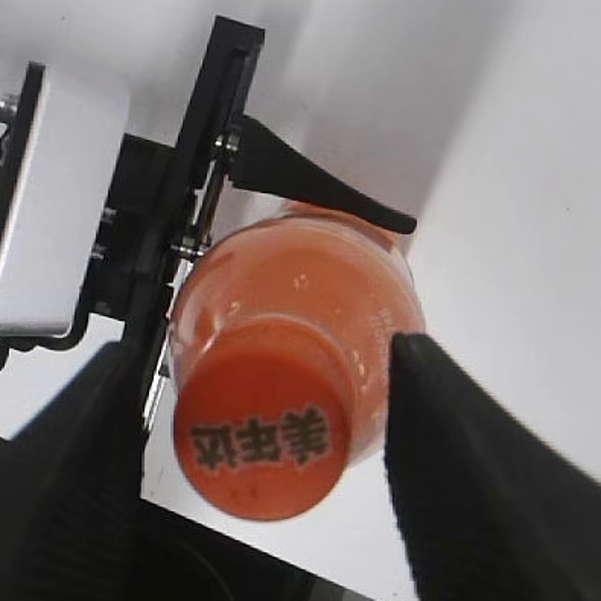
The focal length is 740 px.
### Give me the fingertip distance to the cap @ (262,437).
~0.7 centimeters

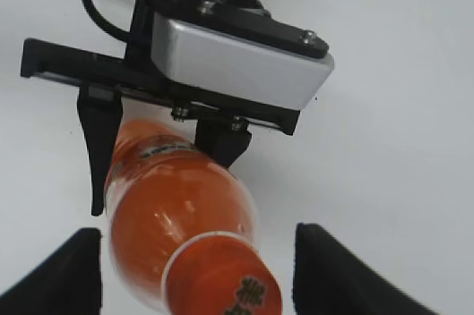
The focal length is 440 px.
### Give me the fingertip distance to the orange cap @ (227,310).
~1.5 centimeters

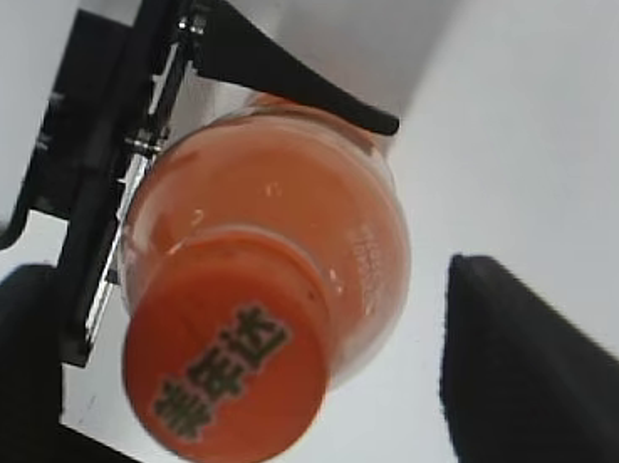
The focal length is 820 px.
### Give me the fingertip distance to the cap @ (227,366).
~1.0 centimeters

